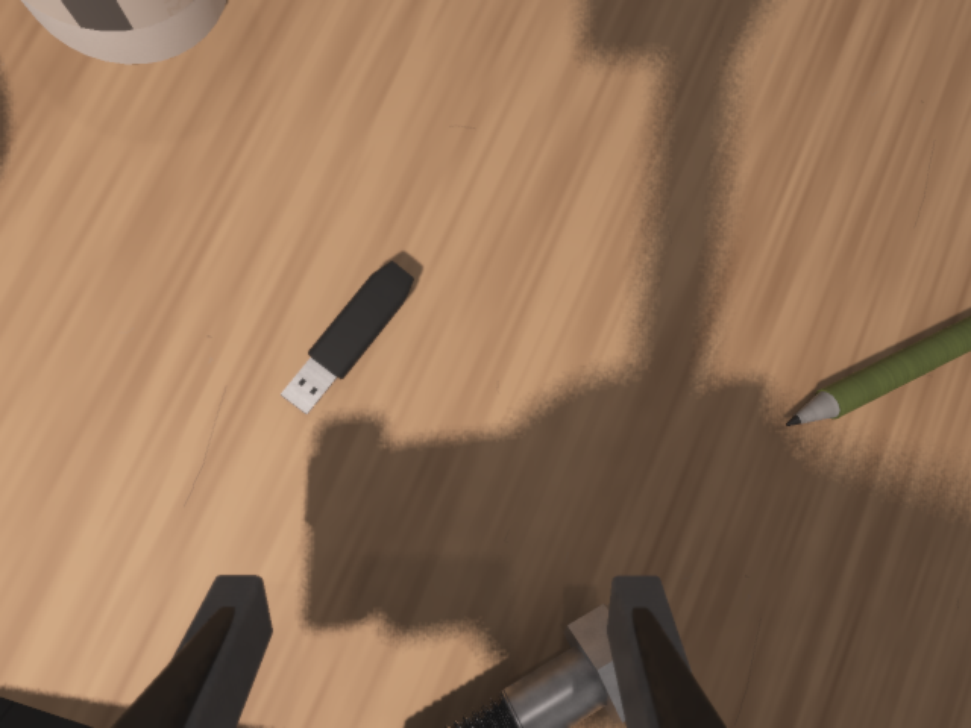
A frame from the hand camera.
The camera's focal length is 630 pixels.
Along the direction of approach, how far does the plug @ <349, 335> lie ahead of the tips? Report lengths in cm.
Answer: 5.4 cm
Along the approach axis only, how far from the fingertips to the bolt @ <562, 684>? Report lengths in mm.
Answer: 17 mm
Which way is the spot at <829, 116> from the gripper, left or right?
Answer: right
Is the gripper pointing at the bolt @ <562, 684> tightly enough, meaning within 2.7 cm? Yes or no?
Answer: no
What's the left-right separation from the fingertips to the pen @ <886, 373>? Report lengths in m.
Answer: right by 0.130 m
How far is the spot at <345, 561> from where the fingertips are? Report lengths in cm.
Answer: 5.1 cm
